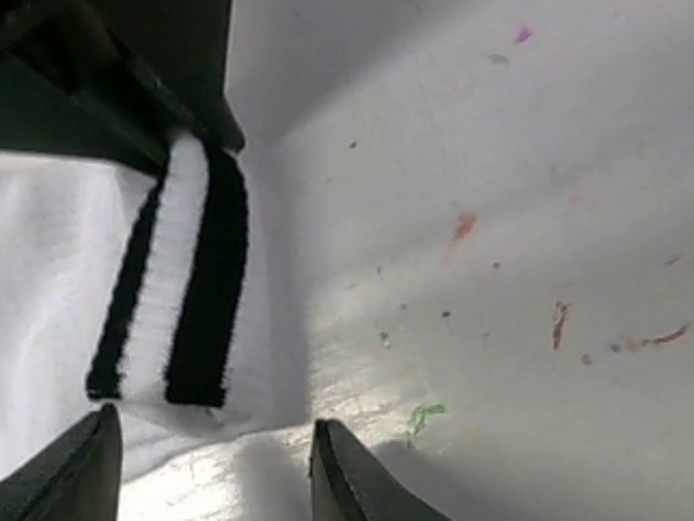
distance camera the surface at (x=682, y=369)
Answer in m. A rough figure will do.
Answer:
0.16
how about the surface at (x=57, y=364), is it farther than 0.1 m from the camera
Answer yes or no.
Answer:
yes
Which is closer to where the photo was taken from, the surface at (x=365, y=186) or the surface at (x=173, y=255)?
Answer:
surface at (x=173, y=255)
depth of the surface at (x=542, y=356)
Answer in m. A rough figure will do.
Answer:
0.17
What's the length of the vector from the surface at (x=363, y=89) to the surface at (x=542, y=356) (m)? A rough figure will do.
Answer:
0.07
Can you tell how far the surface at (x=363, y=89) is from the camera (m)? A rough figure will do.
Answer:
0.19
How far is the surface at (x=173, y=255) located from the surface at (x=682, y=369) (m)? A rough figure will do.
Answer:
0.09
